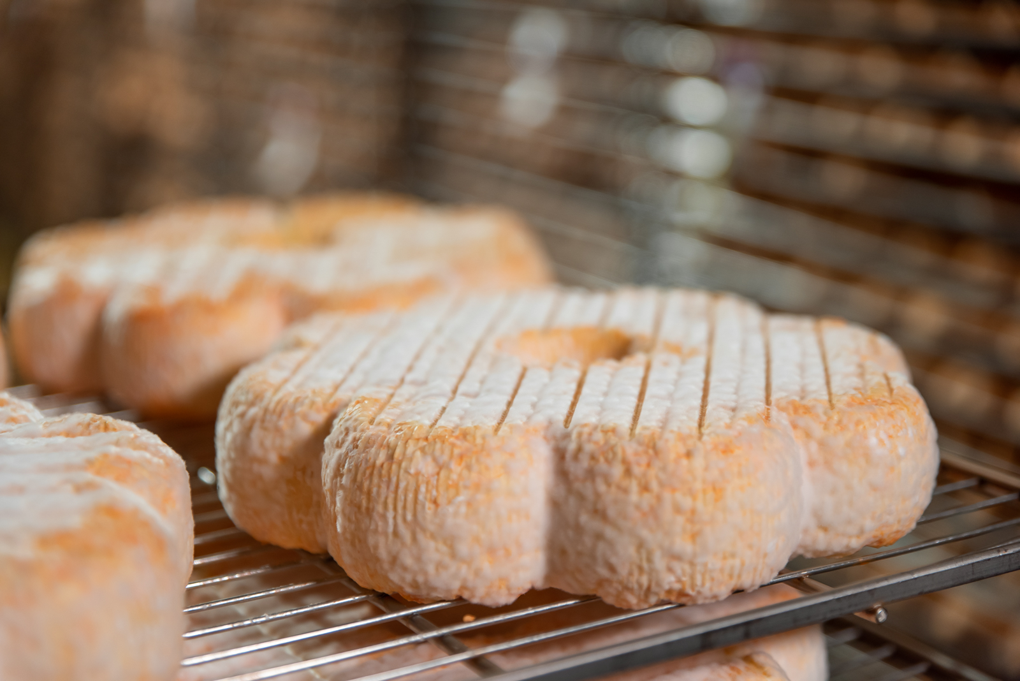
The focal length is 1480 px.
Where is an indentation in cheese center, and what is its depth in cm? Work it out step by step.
Position in the image: (569, 345)
Opposite edges: (497, 347), (646, 344)
Apparent size = √((646 - 497)² + (347 - 344)²) = 149 px
Real size ≈ 4.7 cm
Depth = focal length · real size / apparent size = 1480 · 4.7 / 149 = 46.7 cm
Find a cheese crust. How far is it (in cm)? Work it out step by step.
Position in the image: (574, 447)
Opposite edges: (217, 447), (936, 447)
Apparent size = 936 - 217 = 719 px
Real size ≈ 18.9 cm
Depth = focal length · real size / apparent size = 1480 · 18.9 / 719 = 38.9 cm
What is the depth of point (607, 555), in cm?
36.8
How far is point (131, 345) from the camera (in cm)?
49.2
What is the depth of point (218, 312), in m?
0.492
